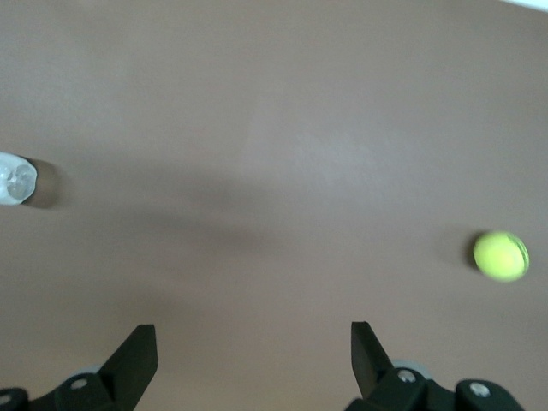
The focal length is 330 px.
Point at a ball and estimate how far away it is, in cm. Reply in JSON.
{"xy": [501, 256], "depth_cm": 46.0}
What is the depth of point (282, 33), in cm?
48.1
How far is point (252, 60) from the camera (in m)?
0.487
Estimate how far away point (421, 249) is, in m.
0.514
